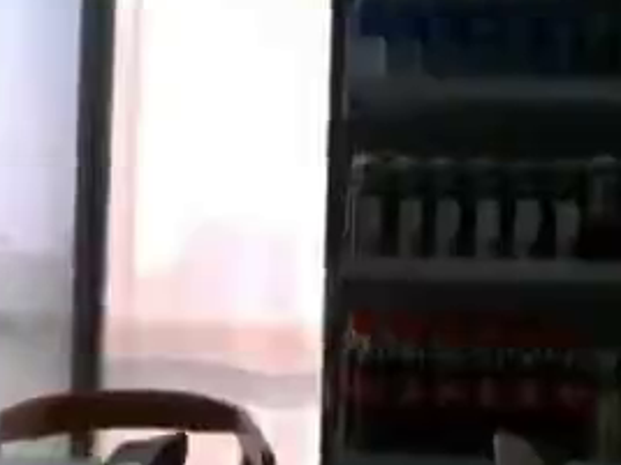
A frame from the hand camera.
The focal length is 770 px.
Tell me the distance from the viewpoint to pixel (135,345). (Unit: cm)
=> Close to 202.3 centimetres.
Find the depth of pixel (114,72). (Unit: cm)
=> Estimated at 207.8 centimetres.
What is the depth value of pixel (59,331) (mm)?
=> Close to 2034 millimetres.
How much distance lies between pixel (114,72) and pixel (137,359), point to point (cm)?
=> The distance is about 77.7 centimetres.
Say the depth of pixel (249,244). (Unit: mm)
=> It's roughly 2029 millimetres from the lens.
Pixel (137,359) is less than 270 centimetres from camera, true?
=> Yes.
